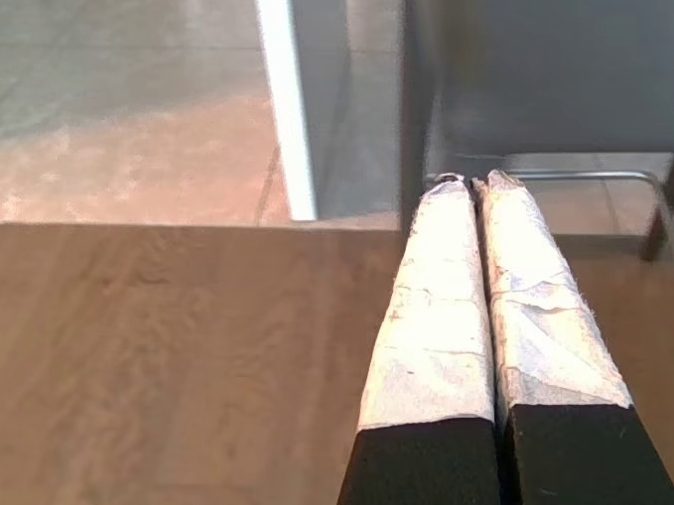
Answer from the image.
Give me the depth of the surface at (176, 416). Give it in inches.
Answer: 34.0
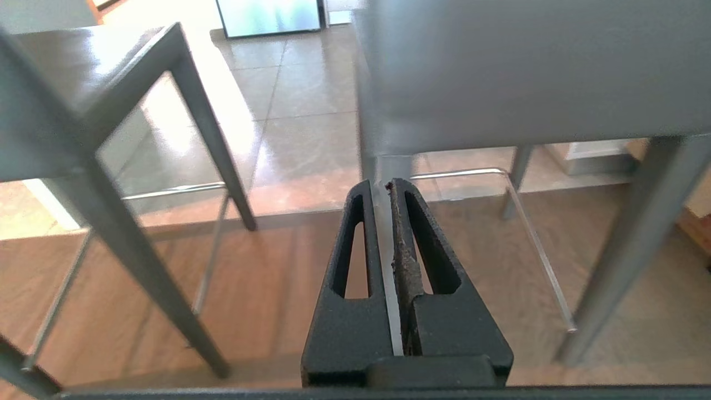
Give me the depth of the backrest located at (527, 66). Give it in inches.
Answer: 12.2
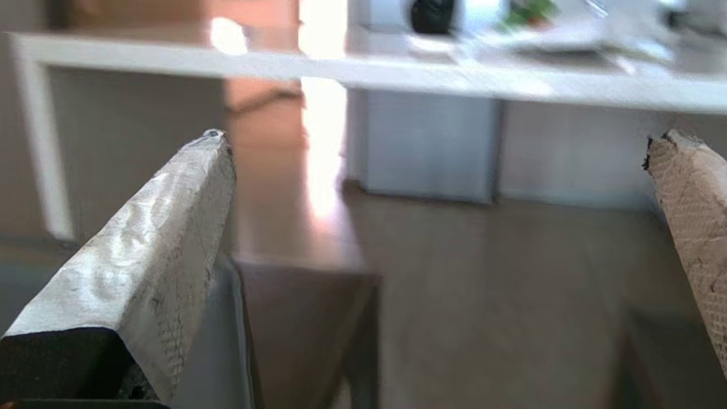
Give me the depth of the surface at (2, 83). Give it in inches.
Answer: 75.2
